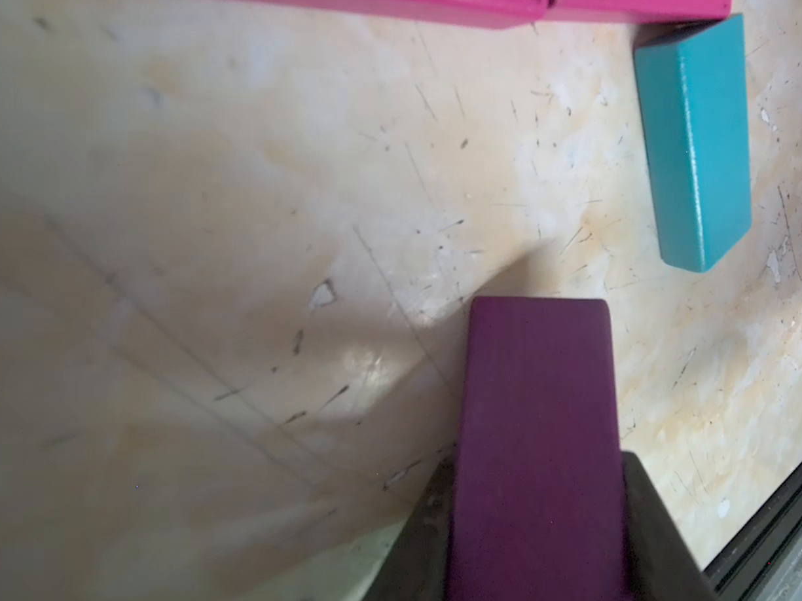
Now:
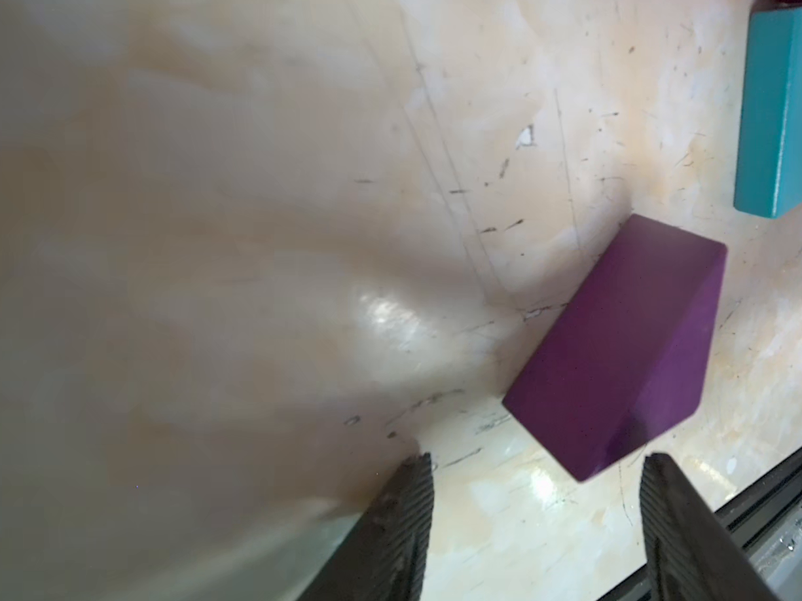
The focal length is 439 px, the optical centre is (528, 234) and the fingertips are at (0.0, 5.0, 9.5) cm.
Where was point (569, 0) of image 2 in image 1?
[346, 119]
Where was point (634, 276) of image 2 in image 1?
[499, 394]
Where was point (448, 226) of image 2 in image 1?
[226, 436]
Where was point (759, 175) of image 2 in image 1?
[679, 227]
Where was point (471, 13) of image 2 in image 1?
[180, 184]
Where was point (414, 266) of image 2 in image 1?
[186, 501]
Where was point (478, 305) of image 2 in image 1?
[305, 503]
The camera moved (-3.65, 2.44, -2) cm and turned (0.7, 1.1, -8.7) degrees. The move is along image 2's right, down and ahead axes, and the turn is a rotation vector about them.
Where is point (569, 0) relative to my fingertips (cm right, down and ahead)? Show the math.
Match in image 1: (346, 119)
Lens distortion: small
With the camera's turn undone = (346, 119) rotated by (-0.7, -1.1, 8.7) degrees = (356, 97)
Disparity in x = 356 − 569 = -213 px
Pixels from centre = 356 − 528 = -172 px
Depth = (focal length × move right − pixels from centre × move ahead) ÷ disparity = (439 × (-3.65) − (-172) × (-2)) ÷ (-213) = (-1602.35 − 344) ÷ (-213) = -1946.35 ÷ (-213) = 9.1 cm
Right of the camera ≈ 0.9 cm
Down from the camera ≈ -4.5 cm
Offset = (right, down, depth) − fingertips = (0.9, -4.5, 9.1) − (0.0, 5.0, 9.5) = (0.9, -9.5, -0.4) cm
Between the fingers? no
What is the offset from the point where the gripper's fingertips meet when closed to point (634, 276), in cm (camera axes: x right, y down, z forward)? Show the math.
Match in image 1: (499, 394)
Lens distortion: small
With the camera's turn undone = (499, 394) rotated by (-0.7, -1.1, 8.7) degrees = (466, 393)
Disparity in x = 466 − 634 = -168 px
Pixels from centre = 466 − 528 = -62 px
Depth = (focal length × move right − pixels from centre × move ahead) ÷ disparity = (439 × (-3.65) − (-62) × (-2)) ÷ (-168) = (-1602.35 − 124) ÷ (-168) = -1726.35 ÷ (-168) = 10.3 cm
Right of the camera = (x − centre x) × depth ÷ focal length = (634 − 528) × 10.3 ÷ 439 = 2.5 cm
Down from the camera = (y − centre y) × depth ÷ focal length = (276 − 234) × 10.3 ÷ 439 = 1.0 cm
Offset = (right, down, depth) − fingertips = (2.5, 1.0, 10.3) − (0.0, 5.0, 9.5) = (2.5, -4.0, 0.8) cm
Between the fingers? no
